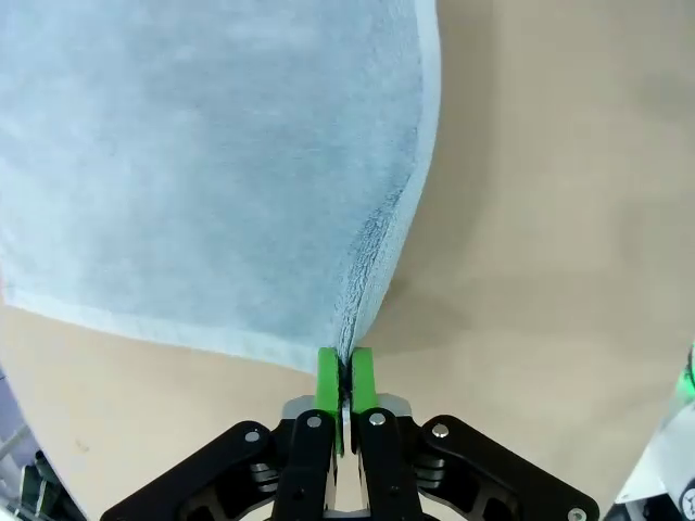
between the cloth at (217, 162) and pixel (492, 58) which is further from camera The cloth at (217, 162).
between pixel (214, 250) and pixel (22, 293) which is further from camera Pixel (22, 293).
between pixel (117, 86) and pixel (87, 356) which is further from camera Pixel (87, 356).
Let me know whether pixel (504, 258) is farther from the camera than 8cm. Yep.
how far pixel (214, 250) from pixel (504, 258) 14.8cm.
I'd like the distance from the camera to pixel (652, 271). 16.8cm.
